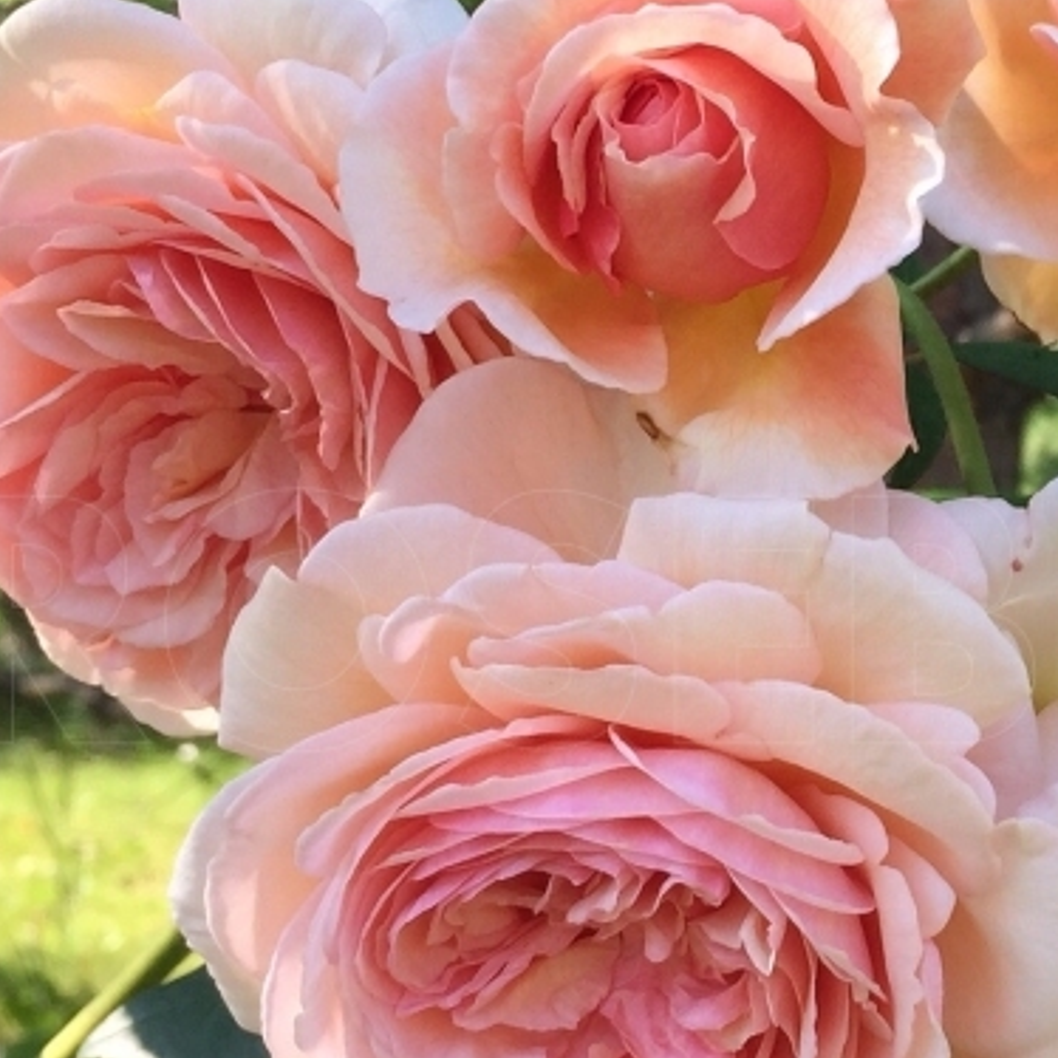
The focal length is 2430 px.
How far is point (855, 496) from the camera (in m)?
0.271
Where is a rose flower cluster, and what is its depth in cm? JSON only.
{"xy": [680, 527], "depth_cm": 25.1}
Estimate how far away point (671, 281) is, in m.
0.272
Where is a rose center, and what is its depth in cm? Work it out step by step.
Location: (683, 176)
Edges: (533, 188), (830, 168)
Span in pixels = sqrt((830 - 533)^2 + (188 - 168)^2) = 298 px
Real span: about 3.3 cm
Distance = focal length * real span / span in pixels = 2430 * 3.3 / 298 = 26.9 cm
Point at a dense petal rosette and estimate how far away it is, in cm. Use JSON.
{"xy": [635, 864], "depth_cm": 25.5}
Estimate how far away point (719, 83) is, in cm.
26.6
